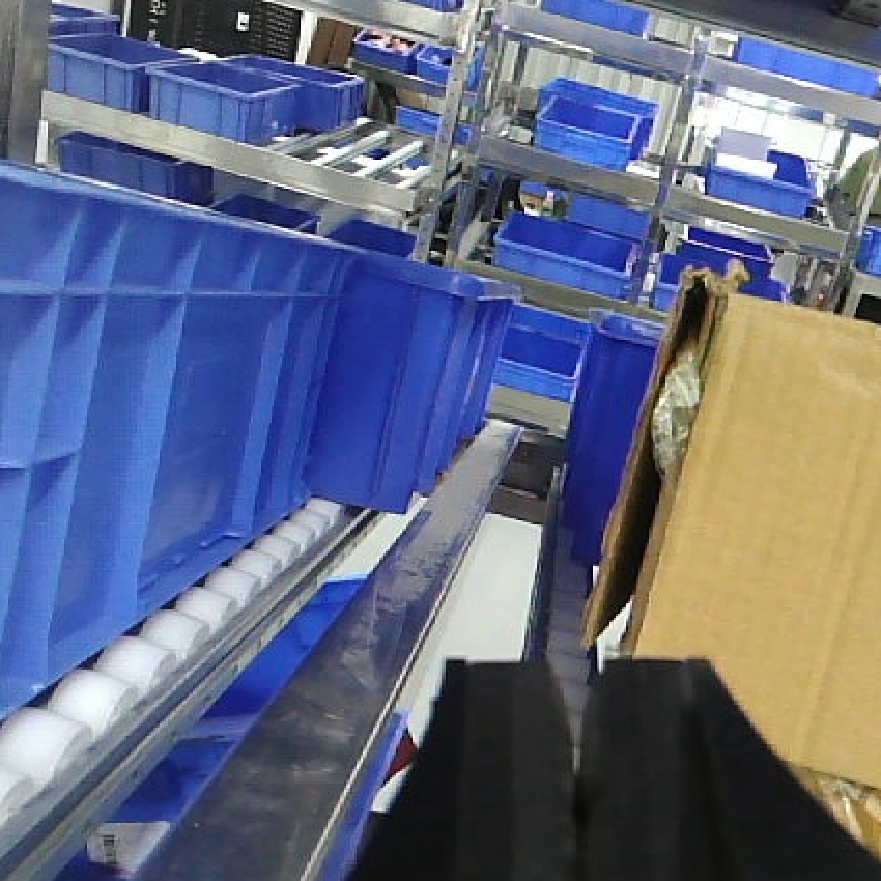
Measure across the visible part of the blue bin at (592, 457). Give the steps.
Actual span ≈ 14.9 cm
Endpoints: (572, 536), (629, 318)
Span in the image = √((629 - 572)² + (536 - 318)²) = 225 px
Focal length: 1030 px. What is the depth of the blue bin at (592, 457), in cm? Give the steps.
Depth = focal length × actual span / span in the image = 1030 × 14.9 / 225 = 68.2 cm
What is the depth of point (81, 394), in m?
0.308
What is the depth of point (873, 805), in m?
0.360
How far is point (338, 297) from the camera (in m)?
0.596
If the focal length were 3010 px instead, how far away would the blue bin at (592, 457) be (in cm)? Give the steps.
Depth = focal length × actual span / span in the image = 3010 × 14.9 / 225 = 199.3 cm
